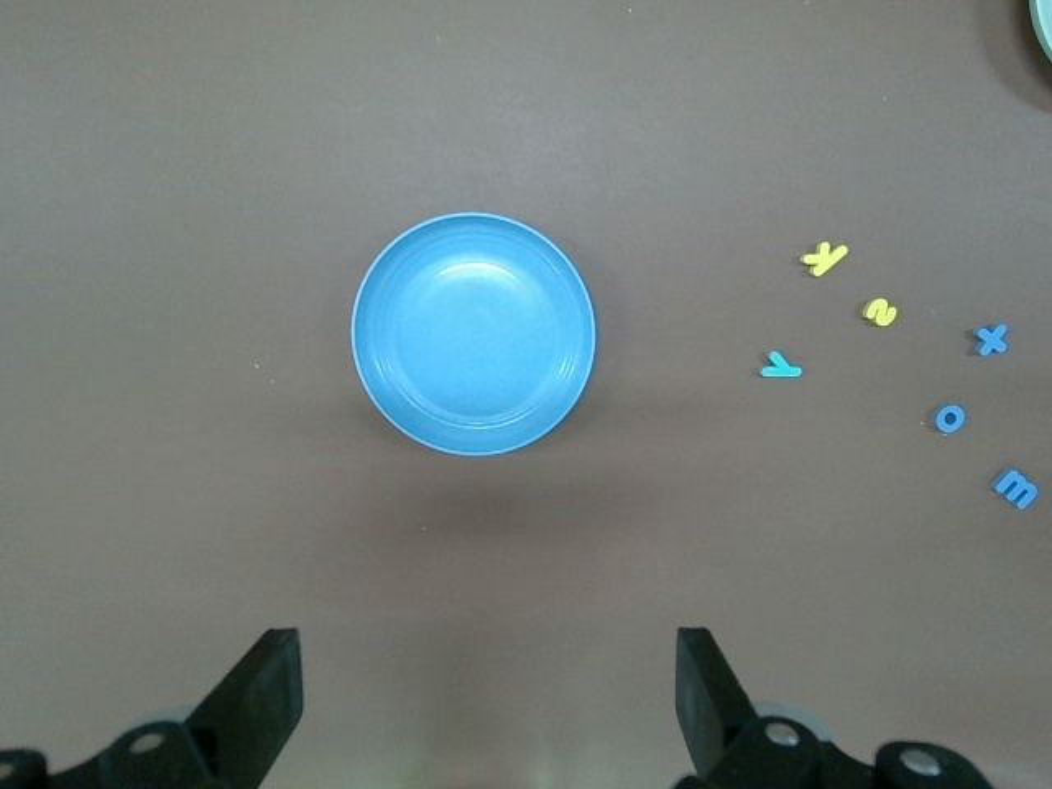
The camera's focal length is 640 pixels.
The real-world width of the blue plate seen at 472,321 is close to 0.197 m.
